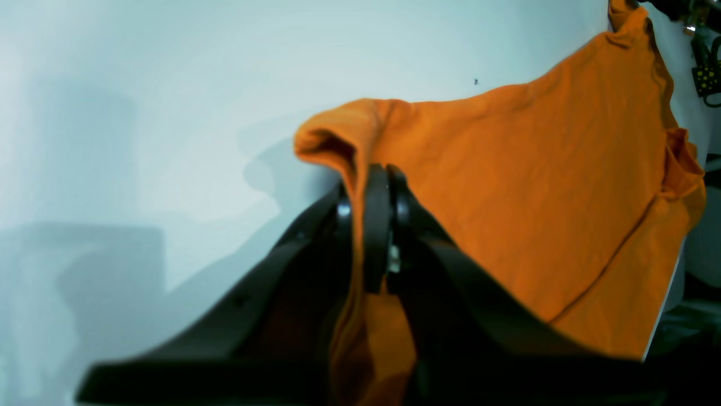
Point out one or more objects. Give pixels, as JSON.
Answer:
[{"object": "T-shirt", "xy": [507, 197]}]

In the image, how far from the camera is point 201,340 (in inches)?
2.06

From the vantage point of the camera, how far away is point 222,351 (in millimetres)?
50

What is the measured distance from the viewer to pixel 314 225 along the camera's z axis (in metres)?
0.090

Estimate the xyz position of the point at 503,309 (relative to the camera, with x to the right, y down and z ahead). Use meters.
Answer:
(0.027, 0.020, 0.060)

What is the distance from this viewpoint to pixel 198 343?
0.051 m

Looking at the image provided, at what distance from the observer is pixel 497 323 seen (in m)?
0.056

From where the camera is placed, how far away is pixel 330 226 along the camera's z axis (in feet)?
0.317

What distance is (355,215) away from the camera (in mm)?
97

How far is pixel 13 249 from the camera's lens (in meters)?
0.086
